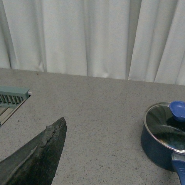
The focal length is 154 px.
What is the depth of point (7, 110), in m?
0.615
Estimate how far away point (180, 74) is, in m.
0.712
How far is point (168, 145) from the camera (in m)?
0.326
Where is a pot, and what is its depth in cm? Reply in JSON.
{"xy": [161, 148], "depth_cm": 33.9}
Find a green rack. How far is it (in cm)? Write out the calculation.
Location: (7, 98)
Opposite edges: (9, 107), (11, 86)
Span in pixels = sqrt((11 - 9)^2 + (107 - 86)^2) = 21 px
Actual span ≈ 8.9 cm
Depth = focal length * actual span / span in pixels = 154 * 8.9 / 21 = 65.3 cm
